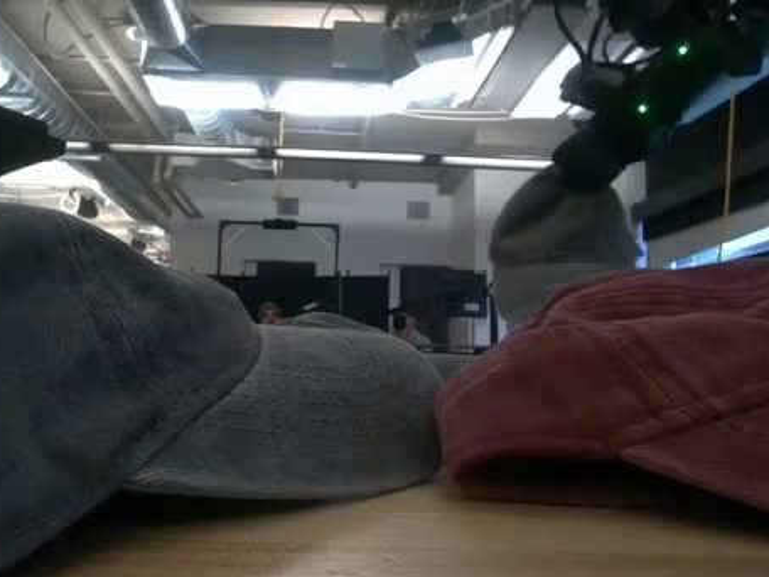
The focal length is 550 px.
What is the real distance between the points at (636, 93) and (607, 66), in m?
0.07
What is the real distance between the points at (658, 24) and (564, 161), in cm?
14.1
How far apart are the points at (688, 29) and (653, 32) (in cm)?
3.5
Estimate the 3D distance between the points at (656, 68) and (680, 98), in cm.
3.5
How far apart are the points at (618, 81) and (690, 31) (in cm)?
7.8
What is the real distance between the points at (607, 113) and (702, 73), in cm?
8.6
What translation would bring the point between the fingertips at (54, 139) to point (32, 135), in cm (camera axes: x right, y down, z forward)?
-0.3, 0.4, -2.2
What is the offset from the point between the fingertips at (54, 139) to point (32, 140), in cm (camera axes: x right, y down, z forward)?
-0.4, 0.8, -2.2
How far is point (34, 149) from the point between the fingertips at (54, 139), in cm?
2.6
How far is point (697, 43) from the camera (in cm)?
47.2
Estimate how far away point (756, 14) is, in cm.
45.5
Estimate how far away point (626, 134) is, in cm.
55.3
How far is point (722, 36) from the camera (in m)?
0.47
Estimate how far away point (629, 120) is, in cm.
54.4
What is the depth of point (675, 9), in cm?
49.3
